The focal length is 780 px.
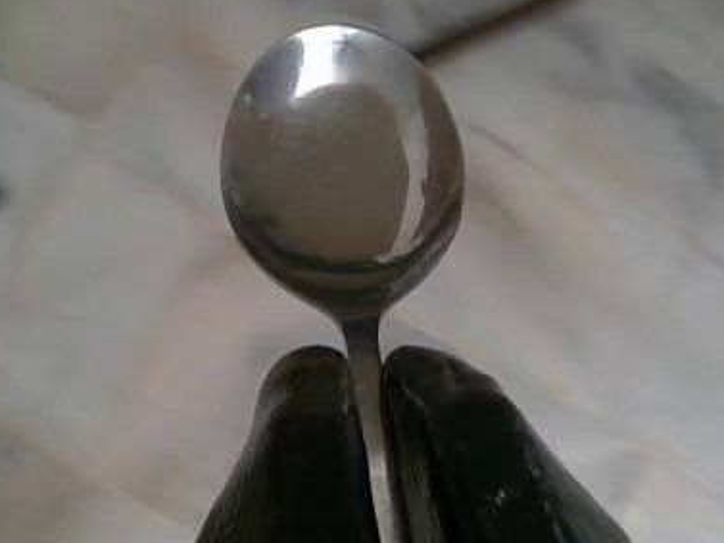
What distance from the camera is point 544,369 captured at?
68.9 centimetres

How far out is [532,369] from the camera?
0.687 m

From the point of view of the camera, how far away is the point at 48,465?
62.8 centimetres

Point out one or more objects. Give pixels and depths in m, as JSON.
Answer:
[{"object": "shiny metal spoon", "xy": [344, 171], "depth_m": 0.117}]

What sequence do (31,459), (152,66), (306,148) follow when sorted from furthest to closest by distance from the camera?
(152,66) > (31,459) > (306,148)

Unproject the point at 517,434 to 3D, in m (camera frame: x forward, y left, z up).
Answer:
(0.076, -0.015, -0.016)

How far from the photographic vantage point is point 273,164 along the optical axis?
4.62 inches

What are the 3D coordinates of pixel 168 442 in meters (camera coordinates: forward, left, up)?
(0.641, 0.167, -0.145)

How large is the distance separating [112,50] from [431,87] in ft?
2.446

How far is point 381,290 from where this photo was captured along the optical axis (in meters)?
0.121

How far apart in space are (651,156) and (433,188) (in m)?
0.761

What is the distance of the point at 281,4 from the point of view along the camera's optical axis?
824 millimetres

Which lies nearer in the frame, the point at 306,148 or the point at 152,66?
the point at 306,148

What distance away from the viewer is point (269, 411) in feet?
0.256

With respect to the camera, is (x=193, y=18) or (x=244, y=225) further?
(x=193, y=18)

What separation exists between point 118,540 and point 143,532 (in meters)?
0.021

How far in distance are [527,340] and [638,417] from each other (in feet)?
0.368

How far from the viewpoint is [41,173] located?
74.7cm
